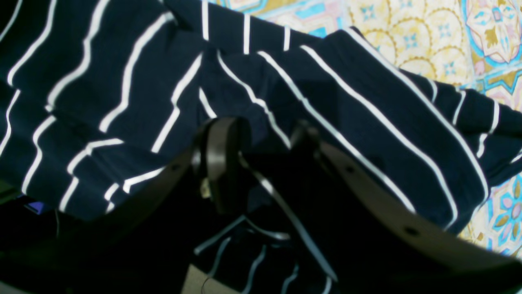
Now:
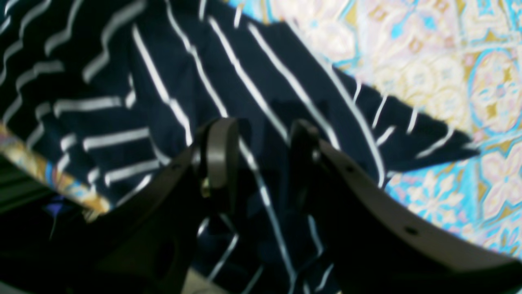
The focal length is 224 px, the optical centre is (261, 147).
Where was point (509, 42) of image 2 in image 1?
out of view
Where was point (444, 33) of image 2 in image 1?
out of view
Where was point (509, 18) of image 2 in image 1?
out of view
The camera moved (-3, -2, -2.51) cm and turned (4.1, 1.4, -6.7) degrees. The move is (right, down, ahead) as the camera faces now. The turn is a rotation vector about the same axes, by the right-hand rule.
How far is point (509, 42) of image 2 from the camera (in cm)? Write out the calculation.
In image 1: out of view, so can't triangulate
Depth ≈ 20.2 cm
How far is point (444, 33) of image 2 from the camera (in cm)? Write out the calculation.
In image 1: out of view, so can't triangulate
Depth ≈ 19.2 cm
